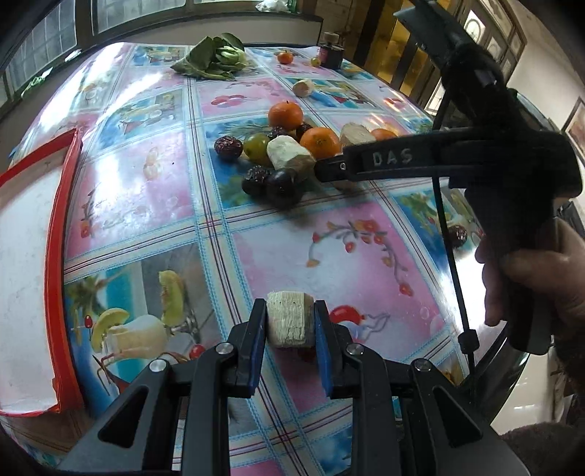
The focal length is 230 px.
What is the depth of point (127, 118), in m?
0.208
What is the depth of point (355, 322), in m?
0.132
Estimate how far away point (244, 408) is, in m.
0.098
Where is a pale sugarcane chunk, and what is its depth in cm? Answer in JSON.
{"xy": [289, 317], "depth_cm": 10.1}
